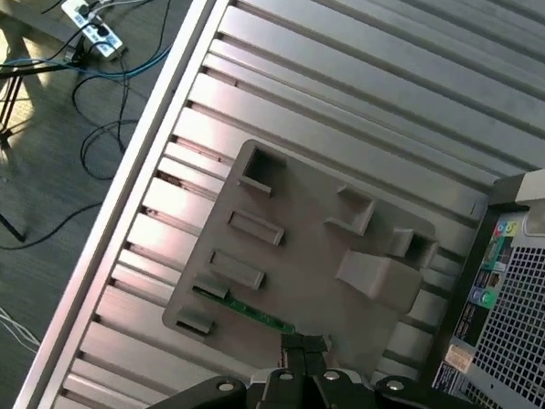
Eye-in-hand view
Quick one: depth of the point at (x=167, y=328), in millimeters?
364 mm.

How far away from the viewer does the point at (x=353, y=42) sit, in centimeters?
38.3 cm.

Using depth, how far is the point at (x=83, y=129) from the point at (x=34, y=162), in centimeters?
19.4 cm.

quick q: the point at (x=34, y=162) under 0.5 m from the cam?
No.

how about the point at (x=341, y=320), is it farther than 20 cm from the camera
Yes.

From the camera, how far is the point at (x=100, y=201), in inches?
47.2 in.

